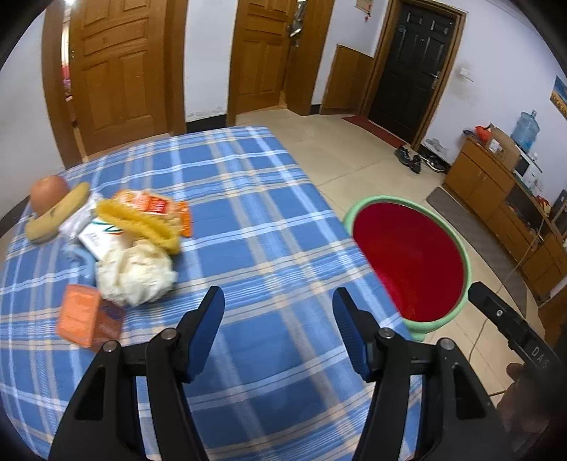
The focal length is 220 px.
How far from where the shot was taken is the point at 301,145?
5.209ft

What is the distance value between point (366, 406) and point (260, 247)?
19.0cm

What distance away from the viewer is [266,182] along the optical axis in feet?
0.971

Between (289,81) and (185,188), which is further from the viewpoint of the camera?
(289,81)

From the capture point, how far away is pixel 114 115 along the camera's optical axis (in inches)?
44.63

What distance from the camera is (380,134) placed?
218.9cm

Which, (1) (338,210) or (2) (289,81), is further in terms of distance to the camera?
(2) (289,81)

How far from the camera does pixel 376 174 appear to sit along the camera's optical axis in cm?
149.8

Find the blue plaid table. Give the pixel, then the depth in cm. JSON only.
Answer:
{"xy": [255, 220], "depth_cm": 24.9}

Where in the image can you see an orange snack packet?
[83, 316]

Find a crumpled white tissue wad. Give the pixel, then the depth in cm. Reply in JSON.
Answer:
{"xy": [136, 275], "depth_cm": 13.9}

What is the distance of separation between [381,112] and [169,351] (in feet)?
10.294

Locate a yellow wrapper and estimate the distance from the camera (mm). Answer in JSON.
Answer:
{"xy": [142, 222], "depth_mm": 160}

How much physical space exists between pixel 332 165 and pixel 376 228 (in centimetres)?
117.3

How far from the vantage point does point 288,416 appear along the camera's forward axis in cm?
12.6

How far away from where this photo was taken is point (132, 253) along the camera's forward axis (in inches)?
5.77

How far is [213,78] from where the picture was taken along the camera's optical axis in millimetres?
1236

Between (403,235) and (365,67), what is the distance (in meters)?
2.673

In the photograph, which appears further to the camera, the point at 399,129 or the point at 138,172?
the point at 399,129

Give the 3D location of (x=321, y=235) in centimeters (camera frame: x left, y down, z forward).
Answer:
(-4.6, 0.2, 24.8)

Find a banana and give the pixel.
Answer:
[59,213]

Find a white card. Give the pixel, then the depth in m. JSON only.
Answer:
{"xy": [96, 239], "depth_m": 0.172}

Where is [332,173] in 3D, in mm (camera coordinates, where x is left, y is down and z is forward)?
(-341, -403, 1386)
